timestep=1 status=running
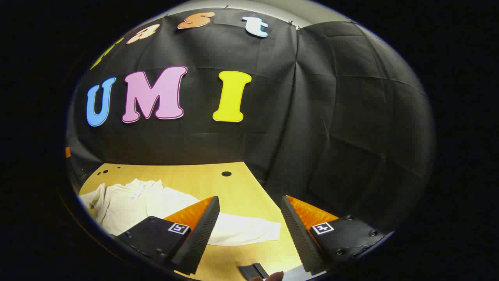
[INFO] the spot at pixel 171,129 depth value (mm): 553
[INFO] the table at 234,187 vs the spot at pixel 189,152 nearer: table at 234,187
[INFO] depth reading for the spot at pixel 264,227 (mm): 297
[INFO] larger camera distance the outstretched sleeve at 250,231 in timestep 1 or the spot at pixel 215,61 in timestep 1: spot at pixel 215,61 in timestep 1
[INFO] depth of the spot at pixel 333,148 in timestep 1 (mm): 532
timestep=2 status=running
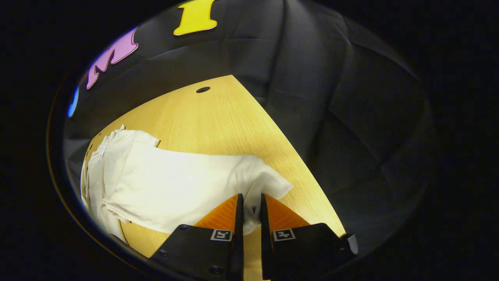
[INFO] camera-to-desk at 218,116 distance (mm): 256
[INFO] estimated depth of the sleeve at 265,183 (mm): 139
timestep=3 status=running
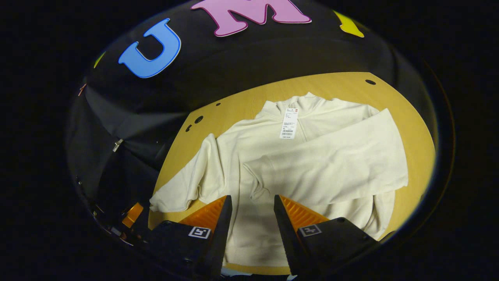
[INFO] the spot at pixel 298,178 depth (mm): 227
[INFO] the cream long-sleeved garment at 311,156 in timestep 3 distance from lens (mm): 243
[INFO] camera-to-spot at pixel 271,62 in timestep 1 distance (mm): 599
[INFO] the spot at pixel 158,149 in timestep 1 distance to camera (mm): 572
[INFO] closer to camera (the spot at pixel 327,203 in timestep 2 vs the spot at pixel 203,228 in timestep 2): spot at pixel 203,228 in timestep 2
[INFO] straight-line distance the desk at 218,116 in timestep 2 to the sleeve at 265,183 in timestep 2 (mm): 186
